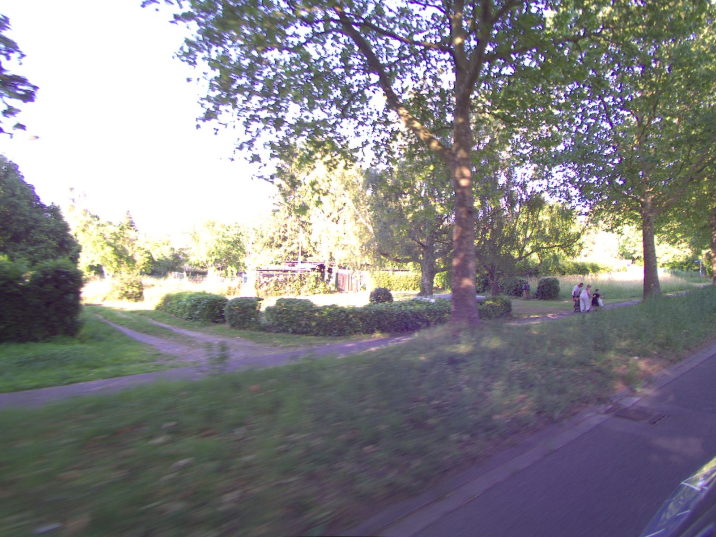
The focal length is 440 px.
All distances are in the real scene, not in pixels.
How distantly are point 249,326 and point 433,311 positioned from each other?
7.07 meters

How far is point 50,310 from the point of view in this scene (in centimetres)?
1309

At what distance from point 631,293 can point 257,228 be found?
1566 inches

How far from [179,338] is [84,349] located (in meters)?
3.31

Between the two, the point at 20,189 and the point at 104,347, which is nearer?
the point at 104,347

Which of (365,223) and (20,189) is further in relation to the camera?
(20,189)

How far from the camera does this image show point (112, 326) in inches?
655

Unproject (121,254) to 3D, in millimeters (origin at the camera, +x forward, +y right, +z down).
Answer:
(29795, -16227, -916)

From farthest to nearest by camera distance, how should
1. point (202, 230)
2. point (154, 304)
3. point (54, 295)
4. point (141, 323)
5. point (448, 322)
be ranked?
1. point (202, 230)
2. point (154, 304)
3. point (141, 323)
4. point (54, 295)
5. point (448, 322)

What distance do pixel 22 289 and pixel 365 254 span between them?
57.3ft

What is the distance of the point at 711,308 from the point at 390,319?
9.03 metres

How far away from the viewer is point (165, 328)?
16.3 m

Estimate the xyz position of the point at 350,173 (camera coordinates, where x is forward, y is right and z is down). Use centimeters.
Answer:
(2327, -44, -478)

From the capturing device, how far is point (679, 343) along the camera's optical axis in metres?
7.77

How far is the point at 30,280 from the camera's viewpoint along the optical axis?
42.1 feet

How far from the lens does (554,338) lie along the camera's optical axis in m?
7.75

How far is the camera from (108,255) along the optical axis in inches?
1119

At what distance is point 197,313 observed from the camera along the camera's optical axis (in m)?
18.0

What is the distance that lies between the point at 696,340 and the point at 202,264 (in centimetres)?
4045

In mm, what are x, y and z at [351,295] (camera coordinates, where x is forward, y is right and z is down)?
(32396, -480, 1869)

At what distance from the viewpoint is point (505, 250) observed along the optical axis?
67.3ft

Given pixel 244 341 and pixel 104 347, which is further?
pixel 244 341

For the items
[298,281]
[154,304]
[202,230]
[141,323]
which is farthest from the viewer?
[202,230]
